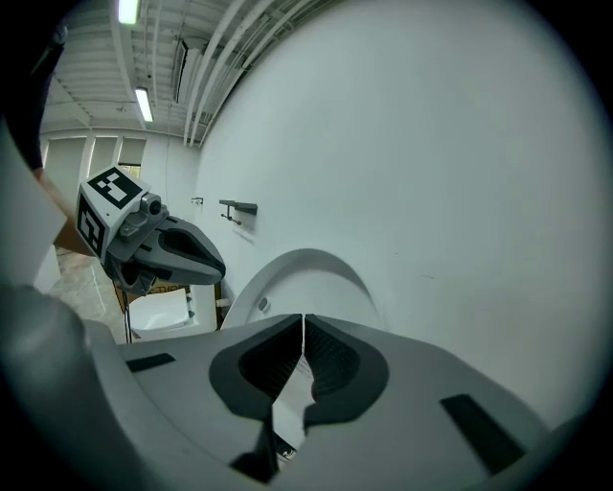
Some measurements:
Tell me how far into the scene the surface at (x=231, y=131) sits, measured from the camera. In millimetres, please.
1052
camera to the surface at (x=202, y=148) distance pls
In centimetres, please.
290.8
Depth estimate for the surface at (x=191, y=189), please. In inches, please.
134.2
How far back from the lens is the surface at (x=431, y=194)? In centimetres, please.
20.0
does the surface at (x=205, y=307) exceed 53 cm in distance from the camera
Yes.
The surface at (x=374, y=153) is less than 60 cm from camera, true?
Yes.
